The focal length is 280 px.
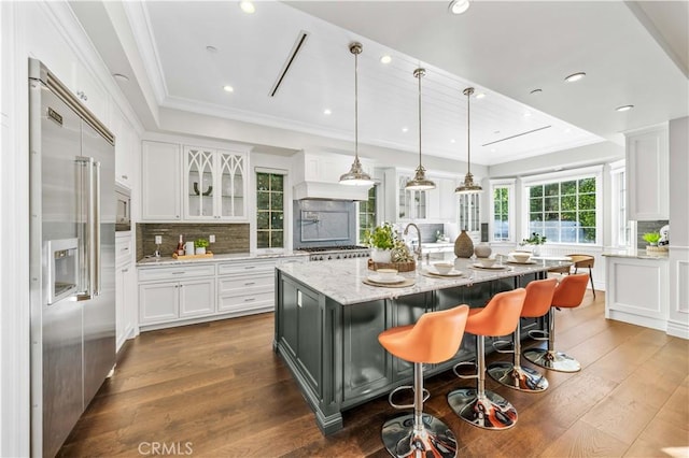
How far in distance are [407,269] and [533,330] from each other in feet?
6.22

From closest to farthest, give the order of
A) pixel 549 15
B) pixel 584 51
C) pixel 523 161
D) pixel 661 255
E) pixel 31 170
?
pixel 31 170
pixel 549 15
pixel 584 51
pixel 661 255
pixel 523 161

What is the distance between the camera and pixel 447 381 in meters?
2.33

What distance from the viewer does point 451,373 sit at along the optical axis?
8.00ft

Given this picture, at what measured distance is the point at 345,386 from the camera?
73.1 inches

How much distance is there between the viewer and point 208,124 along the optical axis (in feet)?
12.3

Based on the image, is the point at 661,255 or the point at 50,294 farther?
the point at 661,255

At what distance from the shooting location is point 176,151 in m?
3.75

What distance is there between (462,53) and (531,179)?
573 cm

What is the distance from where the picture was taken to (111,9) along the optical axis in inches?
68.2

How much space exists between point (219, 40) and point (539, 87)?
9.48 feet

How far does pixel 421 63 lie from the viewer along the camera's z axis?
2.70m

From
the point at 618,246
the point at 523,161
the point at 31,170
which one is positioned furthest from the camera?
the point at 523,161

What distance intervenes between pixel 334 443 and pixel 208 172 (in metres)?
3.66

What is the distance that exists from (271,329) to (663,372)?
12.6 ft

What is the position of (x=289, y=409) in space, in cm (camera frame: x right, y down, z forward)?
(-40, 129, 198)

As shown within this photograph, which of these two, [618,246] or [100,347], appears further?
[618,246]

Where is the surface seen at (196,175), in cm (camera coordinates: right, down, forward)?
(-210, -76, 392)

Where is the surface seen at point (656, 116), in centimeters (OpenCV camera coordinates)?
(364, -131, 322)

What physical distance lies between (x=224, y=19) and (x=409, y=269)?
97.4 inches

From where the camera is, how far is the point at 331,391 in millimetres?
1776

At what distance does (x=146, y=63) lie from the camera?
2.58m

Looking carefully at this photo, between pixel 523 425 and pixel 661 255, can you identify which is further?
pixel 661 255
